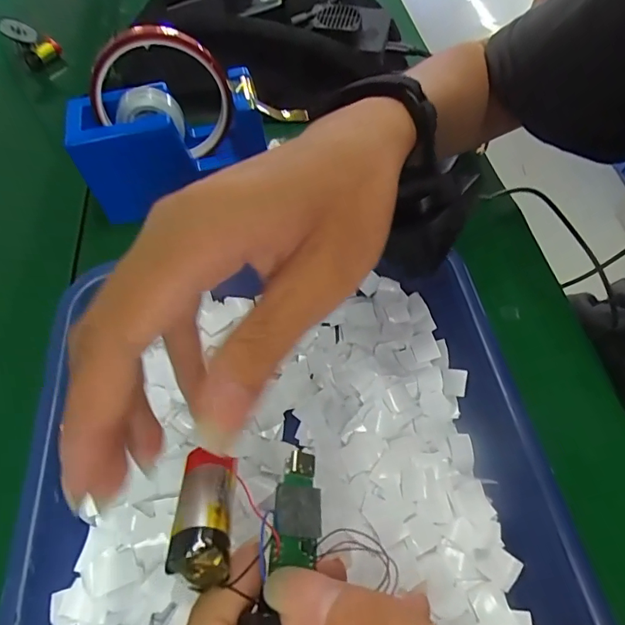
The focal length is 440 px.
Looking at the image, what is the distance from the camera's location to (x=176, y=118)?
304 mm

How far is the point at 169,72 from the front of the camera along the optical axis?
0.374 meters

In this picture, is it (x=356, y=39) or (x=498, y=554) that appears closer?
(x=498, y=554)

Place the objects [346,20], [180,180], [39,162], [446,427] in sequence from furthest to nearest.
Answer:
[39,162]
[346,20]
[180,180]
[446,427]

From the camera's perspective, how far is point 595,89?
0.257 m

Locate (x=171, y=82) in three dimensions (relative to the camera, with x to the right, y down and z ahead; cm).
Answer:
(-12.4, -20.3, 38.9)

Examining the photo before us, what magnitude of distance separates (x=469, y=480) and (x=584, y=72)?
239 mm

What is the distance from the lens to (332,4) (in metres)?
0.407

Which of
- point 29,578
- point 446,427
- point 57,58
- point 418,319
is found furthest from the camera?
point 57,58

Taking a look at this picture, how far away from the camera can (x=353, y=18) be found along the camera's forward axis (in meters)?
0.404

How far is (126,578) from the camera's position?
0.660 feet

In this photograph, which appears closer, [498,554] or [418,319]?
[498,554]

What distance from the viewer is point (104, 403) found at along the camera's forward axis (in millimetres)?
117

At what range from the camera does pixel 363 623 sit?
0.311 feet

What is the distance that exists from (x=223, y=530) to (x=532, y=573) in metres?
0.170

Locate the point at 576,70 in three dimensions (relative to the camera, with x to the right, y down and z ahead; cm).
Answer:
(15.3, -14.0, 25.5)

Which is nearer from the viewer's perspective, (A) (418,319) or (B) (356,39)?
(A) (418,319)

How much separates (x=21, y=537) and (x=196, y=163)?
0.820 ft

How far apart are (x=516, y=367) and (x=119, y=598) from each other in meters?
0.261

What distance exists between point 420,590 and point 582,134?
0.284 meters

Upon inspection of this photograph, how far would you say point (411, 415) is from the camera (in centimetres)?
25.1

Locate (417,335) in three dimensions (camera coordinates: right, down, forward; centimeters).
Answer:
(6.8, 1.5, 28.6)

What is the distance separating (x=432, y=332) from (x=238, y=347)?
0.605 ft
